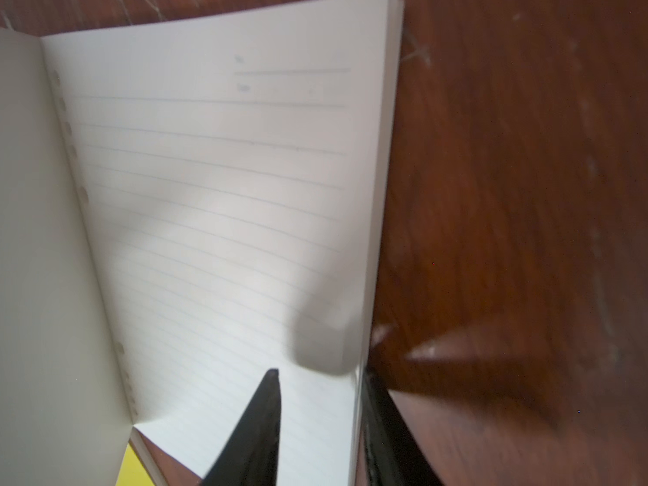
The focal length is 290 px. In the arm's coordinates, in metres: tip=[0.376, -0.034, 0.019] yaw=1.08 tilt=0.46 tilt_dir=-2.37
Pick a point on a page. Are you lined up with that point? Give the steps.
Page: pixel (220, 116)
Where the gripper would land: (336, 373)
Error right in the image: about -0.039 m
Error up in the image: about 0.078 m
Image right, in the arm's axes = (cos(yaw), sin(yaw)) = (cos(1.08), sin(1.08)) = (0.471, 0.882)
Image up, in the arm's axes = (-sin(yaw), cos(yaw)) = (-0.882, 0.471)
Move = error right * image right + error up * image up = -0.039 * (0.471, 0.882) + 0.078 * (-0.882, 0.471) = (-0.087, 0.002) m
New position = tip + move = (0.376, -0.034) + (-0.087, 0.002) = (0.289, -0.032) m
Length of the move = sqrt((-0.087)^2 + 0.002^2) = 0.087 m
Lined up (within 0.02 m)? 0.087 >= 0.02, so no
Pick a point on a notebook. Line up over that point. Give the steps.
Notebook: pixel (153, 170)
Where the gripper would land: (336, 373)
Error right in the image: about -0.074 m
Error up in the image: about 0.060 m
Image right, in the arm's axes = (cos(yaw), sin(yaw)) = (cos(1.08), sin(1.08)) = (0.471, 0.882)
Image up, in the arm's axes = (-sin(yaw), cos(yaw)) = (-0.882, 0.471)
Move = error right * image right + error up * image up = -0.074 * (0.471, 0.882) + 0.060 * (-0.882, 0.471) = (-0.088, -0.037) m
New position = tip + move = (0.376, -0.034) + (-0.088, -0.037) = (0.288, -0.071) m
Length of the move = sqrt((-0.088)^2 + (-0.037)^2) = 0.095 m
Lined up before the move (within 0.02 m)? 0.095 >= 0.02, so no
